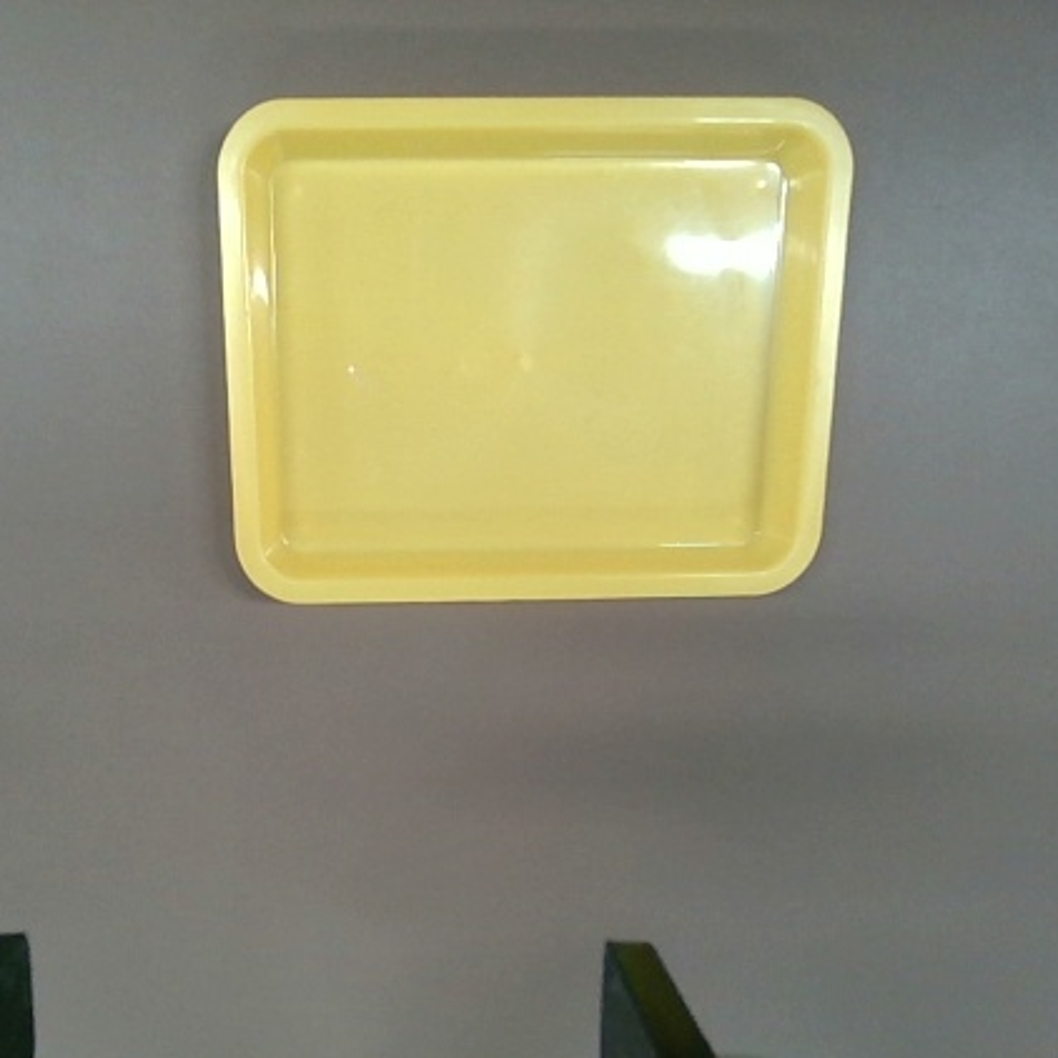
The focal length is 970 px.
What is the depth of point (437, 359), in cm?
55.0
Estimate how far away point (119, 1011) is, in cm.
64.0
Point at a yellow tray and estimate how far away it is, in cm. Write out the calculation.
Location: (535, 352)
Edges: (226, 350), (836, 350)
Size in the image = 836 - 226 = 610 px
True size ≈ 33.2 cm
Distance = focal length × true size / size in the image = 970 × 33.2 / 610 = 52.8 cm
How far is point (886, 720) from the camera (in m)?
0.606
